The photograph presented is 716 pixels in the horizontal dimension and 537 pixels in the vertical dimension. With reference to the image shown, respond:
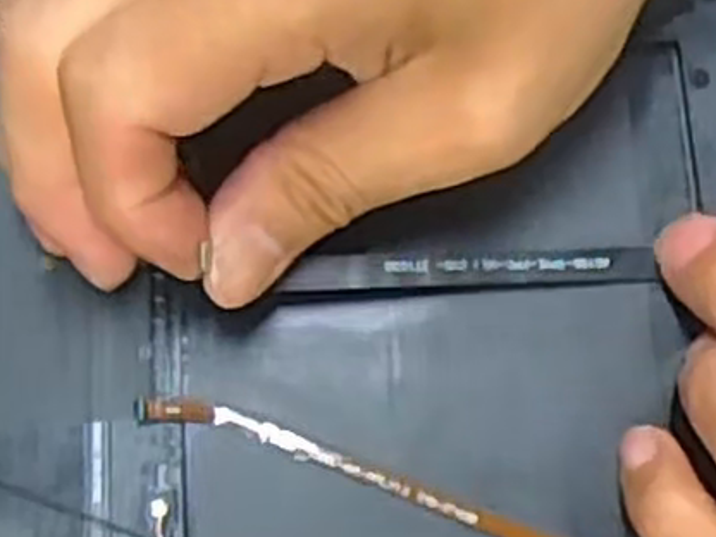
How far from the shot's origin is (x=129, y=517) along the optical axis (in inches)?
9.37

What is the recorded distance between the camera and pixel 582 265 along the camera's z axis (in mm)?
253

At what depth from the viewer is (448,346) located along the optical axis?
0.253m

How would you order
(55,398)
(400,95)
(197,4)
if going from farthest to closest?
1. (55,398)
2. (400,95)
3. (197,4)

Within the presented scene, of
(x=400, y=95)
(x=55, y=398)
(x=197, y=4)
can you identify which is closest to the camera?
(x=197, y=4)

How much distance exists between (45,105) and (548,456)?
0.119 m

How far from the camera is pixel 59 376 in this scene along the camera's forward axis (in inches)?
9.72

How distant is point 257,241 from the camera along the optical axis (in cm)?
22.9

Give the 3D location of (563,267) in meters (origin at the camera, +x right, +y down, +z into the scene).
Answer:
(0.043, 0.000, 0.252)

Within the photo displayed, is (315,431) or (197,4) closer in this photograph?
(197,4)

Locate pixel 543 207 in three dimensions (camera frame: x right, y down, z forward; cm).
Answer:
(4.1, -1.3, 26.4)

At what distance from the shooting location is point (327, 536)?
9.35 inches

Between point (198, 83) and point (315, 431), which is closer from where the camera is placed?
point (198, 83)

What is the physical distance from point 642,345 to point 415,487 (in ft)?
0.187

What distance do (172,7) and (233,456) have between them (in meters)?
0.092

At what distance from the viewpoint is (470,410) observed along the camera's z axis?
0.248 meters

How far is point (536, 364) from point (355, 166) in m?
0.060

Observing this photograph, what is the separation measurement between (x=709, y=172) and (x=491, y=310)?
0.058m

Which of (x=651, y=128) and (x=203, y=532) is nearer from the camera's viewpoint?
(x=203, y=532)

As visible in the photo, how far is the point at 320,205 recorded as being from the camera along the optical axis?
9.04 inches

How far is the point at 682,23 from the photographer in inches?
10.69

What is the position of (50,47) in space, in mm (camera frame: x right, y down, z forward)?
(-52, -37, 206)

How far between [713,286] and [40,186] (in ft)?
0.423
